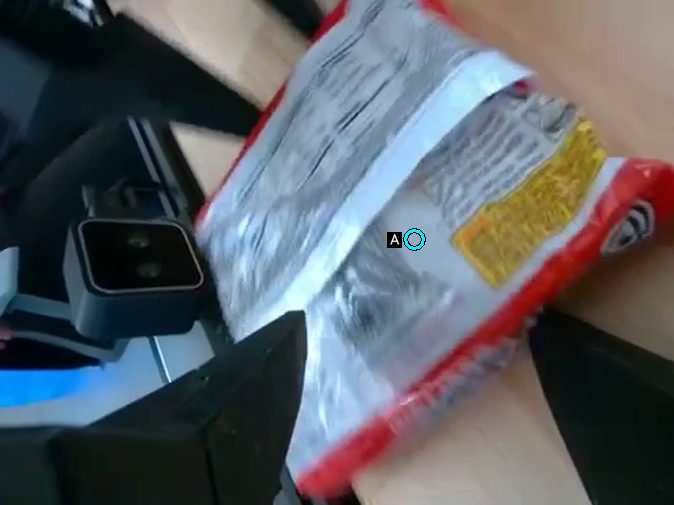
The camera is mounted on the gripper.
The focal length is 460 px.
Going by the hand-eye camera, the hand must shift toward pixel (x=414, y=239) up.
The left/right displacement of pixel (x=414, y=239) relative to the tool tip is 0.004 m to the left.
